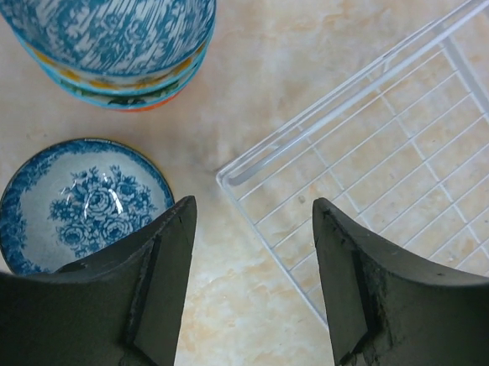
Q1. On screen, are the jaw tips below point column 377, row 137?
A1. Yes.

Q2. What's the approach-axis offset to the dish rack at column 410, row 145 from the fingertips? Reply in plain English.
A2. 16.9 centimeters or so.

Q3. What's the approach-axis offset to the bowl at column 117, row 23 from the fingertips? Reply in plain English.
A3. 14.0 centimeters or so.

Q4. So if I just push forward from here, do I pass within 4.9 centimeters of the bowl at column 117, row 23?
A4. no

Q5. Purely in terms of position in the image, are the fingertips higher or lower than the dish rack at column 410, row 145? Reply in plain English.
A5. In the image, the fingertips appear lower than the dish rack at column 410, row 145.

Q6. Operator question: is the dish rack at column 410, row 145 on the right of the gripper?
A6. yes

